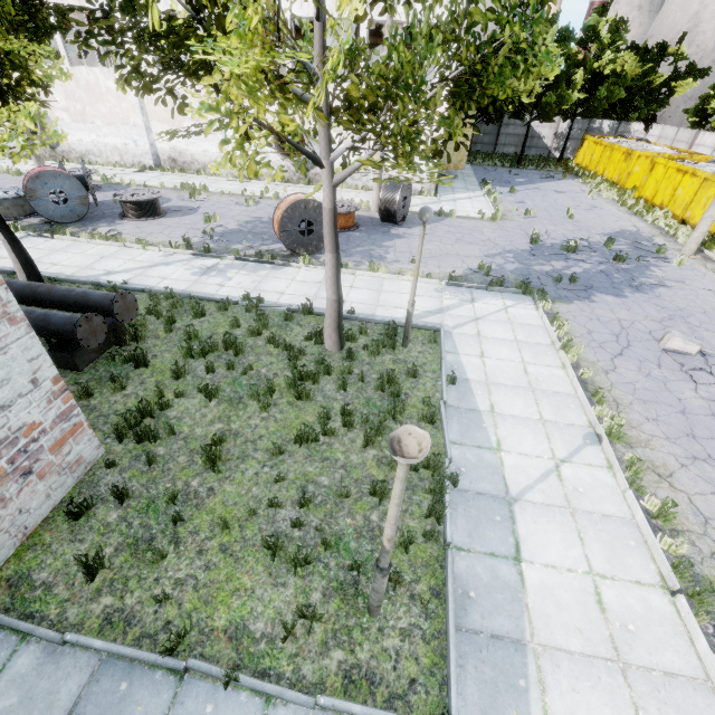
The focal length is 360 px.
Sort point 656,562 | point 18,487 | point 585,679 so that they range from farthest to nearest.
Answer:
point 656,562, point 18,487, point 585,679

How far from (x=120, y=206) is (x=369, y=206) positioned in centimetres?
1259

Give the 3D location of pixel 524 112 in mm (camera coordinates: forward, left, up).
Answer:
(31609, -14768, 21682)

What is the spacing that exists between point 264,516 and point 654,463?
712cm

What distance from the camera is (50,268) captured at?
11.9 meters

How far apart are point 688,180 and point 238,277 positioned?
25.0 metres

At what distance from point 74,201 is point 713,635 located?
22180 millimetres

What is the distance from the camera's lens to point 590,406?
7656 mm

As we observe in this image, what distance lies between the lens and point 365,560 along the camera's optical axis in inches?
200

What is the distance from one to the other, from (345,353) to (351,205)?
34.4 feet

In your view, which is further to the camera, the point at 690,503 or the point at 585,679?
the point at 690,503

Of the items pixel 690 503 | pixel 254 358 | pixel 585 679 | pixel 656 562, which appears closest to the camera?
pixel 585 679

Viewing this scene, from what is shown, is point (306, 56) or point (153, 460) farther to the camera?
point (153, 460)

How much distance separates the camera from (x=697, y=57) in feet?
248

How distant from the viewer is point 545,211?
20938mm

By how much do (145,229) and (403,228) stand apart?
1146 cm

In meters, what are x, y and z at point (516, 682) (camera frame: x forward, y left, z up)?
(4.11, -1.83, -3.73)

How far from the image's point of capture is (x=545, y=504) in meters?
5.92

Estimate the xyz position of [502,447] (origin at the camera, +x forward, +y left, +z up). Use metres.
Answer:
(6.83, -2.76, -1.72)

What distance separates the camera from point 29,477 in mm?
5023

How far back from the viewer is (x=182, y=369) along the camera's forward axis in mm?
7711

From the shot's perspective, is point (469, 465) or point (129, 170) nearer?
point (469, 465)

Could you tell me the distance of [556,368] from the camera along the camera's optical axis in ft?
29.2
